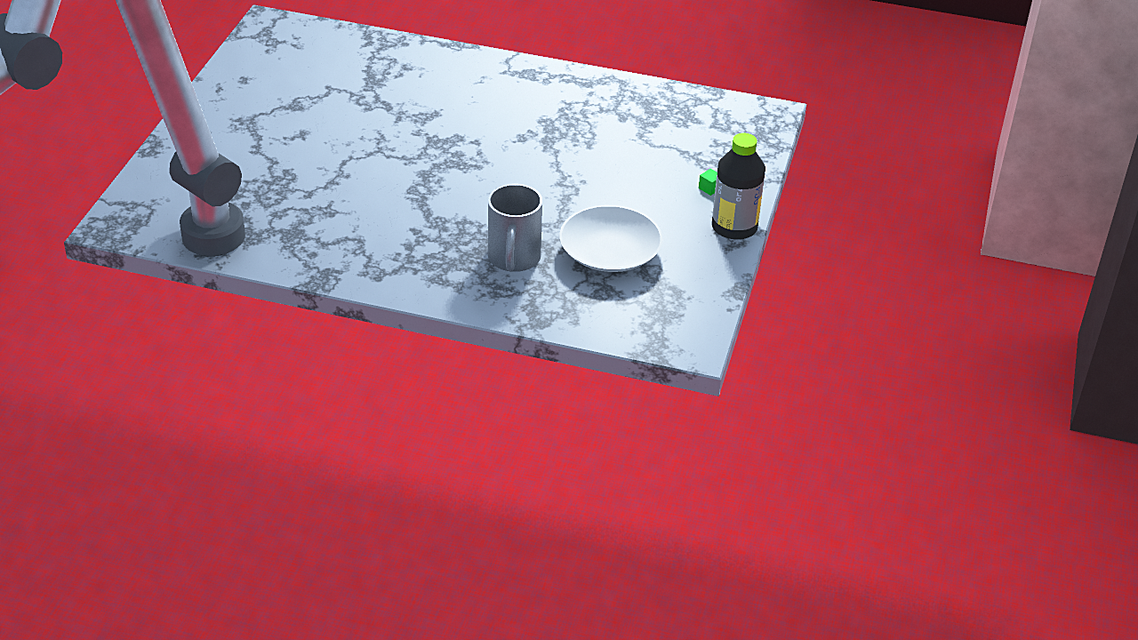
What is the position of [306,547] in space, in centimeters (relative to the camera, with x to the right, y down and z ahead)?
(-44.7, 38.7, 299.9)

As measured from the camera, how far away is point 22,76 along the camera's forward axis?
1831mm

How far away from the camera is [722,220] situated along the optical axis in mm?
2246

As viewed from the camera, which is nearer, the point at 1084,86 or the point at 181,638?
the point at 181,638

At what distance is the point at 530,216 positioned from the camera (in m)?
2.15

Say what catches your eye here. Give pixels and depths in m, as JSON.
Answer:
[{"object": "bottle", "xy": [739, 189], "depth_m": 2.205}]

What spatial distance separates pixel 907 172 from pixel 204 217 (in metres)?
2.08

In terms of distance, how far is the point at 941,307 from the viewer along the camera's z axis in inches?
138.83

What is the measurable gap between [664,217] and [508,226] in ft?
0.80

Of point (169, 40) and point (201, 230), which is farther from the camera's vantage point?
point (201, 230)

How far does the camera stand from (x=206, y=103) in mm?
2448

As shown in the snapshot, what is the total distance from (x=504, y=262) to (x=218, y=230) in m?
0.36

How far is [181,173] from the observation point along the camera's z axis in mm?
2140

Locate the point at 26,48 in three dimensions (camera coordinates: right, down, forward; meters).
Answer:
(-0.560, -0.280, 1.817)

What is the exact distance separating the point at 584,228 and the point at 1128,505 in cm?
139.1

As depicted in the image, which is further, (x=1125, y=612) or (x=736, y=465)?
(x=736, y=465)

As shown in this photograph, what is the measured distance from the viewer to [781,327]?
3464 millimetres

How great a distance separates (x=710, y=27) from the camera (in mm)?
4289
